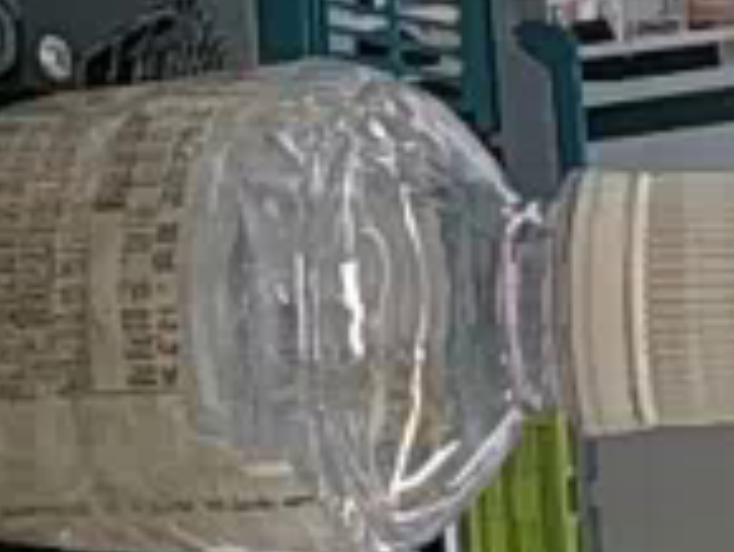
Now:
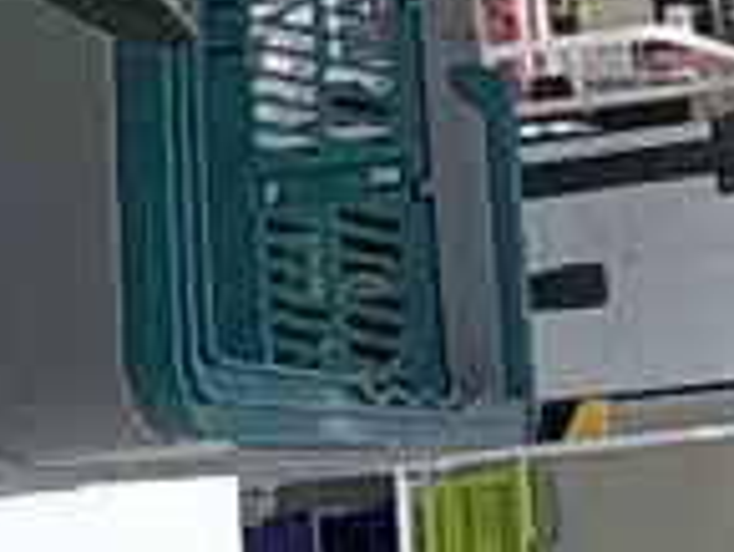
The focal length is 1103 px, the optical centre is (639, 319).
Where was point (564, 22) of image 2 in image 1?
out of view
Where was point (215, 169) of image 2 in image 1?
hidden
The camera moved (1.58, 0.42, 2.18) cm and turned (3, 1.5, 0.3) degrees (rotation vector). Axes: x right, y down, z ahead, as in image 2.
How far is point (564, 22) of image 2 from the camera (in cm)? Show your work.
Same point in image 1: out of view, so can't triangulate
Depth by eye ≈ 144.3 cm
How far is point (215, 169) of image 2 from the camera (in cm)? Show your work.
Same point in image 1: hidden, so can't triangulate
Depth by eye ≈ 53.9 cm
